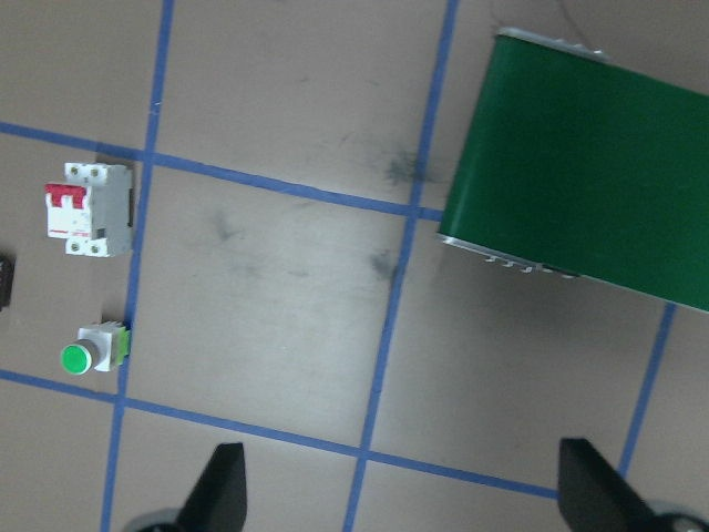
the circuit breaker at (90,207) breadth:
7 centimeters
